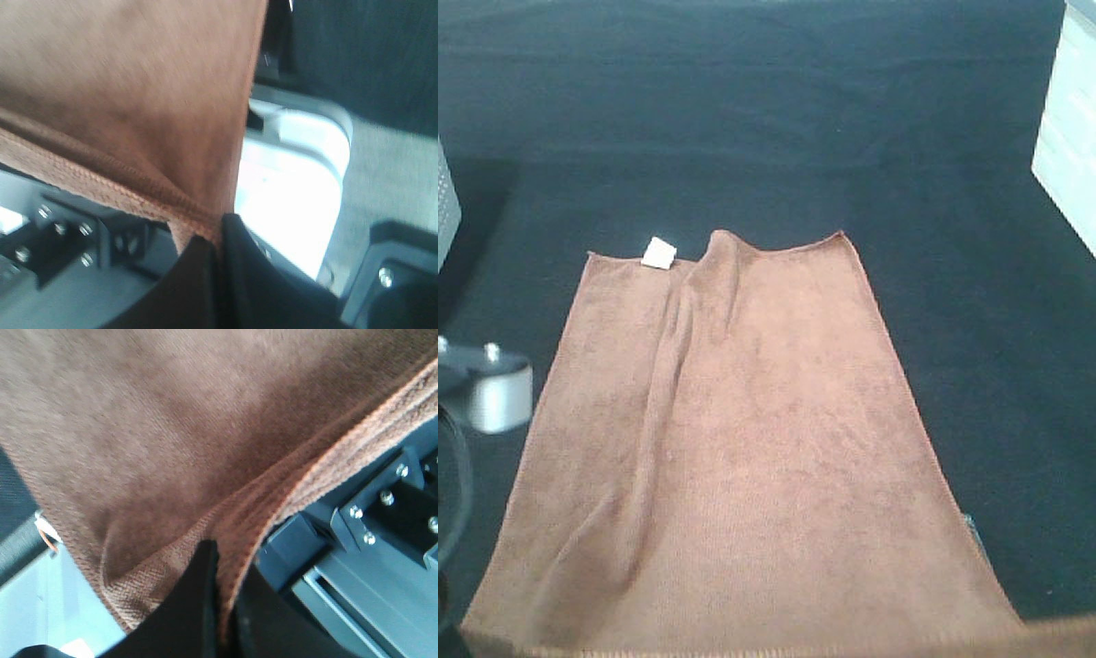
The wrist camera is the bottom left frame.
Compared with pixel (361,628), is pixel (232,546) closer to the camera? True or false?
true

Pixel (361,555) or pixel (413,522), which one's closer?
pixel (413,522)

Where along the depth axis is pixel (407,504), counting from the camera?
25.8 centimeters

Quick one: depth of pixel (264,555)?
34.5 centimeters

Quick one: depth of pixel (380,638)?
31.6 centimeters

